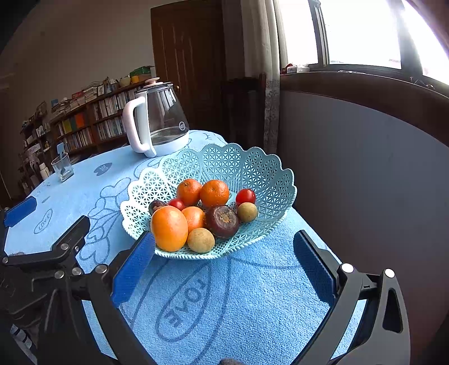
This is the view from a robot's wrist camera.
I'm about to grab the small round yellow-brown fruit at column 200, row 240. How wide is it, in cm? 2.6
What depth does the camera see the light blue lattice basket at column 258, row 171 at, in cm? 25.6
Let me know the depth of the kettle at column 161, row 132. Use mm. 406
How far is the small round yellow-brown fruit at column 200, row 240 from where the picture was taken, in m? 0.157
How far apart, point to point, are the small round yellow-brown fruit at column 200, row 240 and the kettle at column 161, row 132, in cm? 33.8
